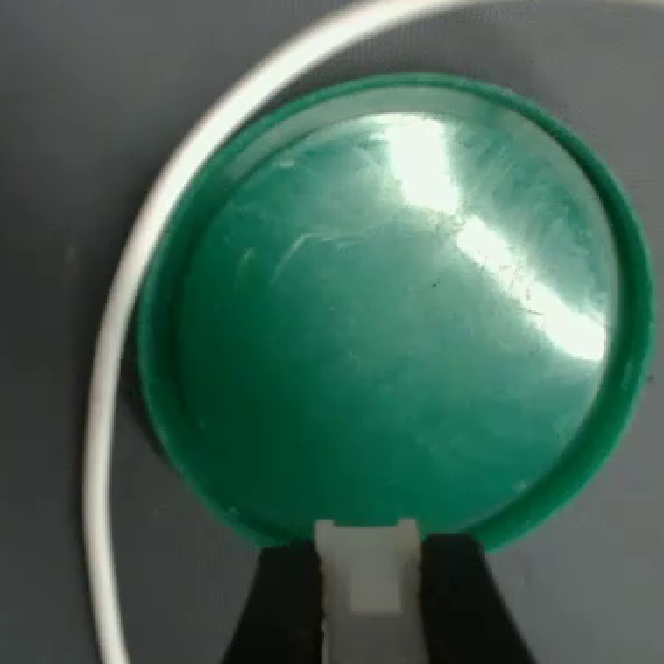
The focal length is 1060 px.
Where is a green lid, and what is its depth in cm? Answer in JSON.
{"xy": [395, 305], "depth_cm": 18.7}
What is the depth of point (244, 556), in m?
0.201
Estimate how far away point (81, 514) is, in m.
0.195
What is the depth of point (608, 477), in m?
0.203
